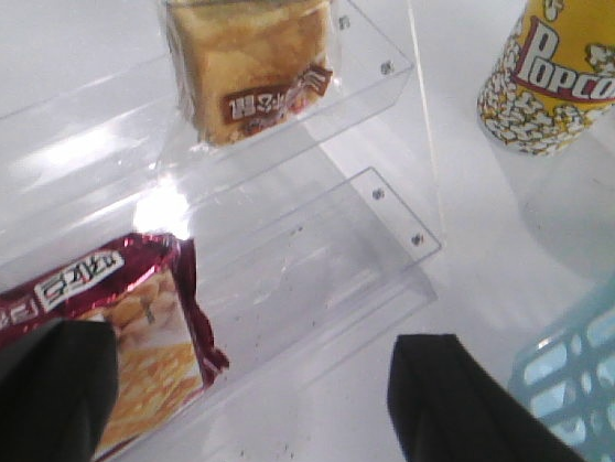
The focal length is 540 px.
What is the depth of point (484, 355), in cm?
37.5
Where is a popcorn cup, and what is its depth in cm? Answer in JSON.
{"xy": [554, 77], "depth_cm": 39.2}
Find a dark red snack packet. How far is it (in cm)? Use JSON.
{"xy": [148, 348], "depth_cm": 26.6}
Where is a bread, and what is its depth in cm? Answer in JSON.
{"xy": [246, 66], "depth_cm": 26.4}
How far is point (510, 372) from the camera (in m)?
0.37
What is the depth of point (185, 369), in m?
0.30
